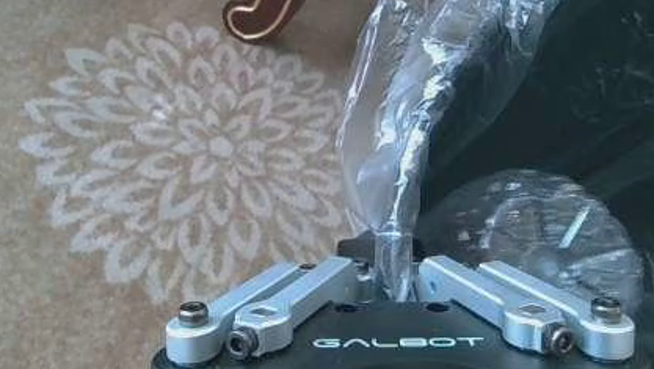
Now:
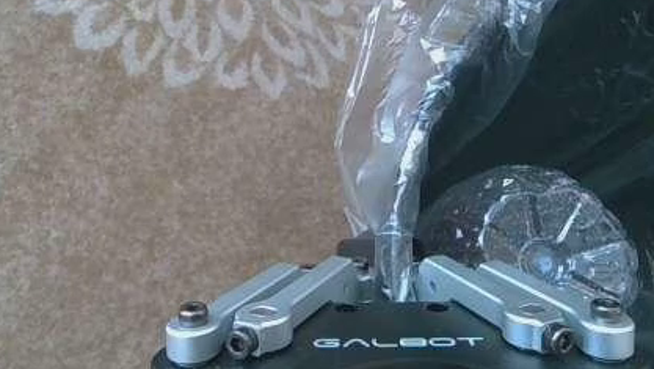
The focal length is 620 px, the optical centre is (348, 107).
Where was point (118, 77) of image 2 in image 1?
[143, 307]
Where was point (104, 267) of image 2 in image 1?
out of view
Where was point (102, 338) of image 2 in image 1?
out of view
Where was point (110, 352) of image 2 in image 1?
out of view
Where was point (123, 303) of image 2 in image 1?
out of view
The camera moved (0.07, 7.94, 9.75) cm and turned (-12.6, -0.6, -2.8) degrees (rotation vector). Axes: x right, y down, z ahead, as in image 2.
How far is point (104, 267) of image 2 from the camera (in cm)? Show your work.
In image 1: out of view, so can't triangulate
Depth by eye ~ 49.1 cm
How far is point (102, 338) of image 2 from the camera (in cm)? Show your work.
In image 1: out of view, so can't triangulate
Depth by eye ~ 47.0 cm
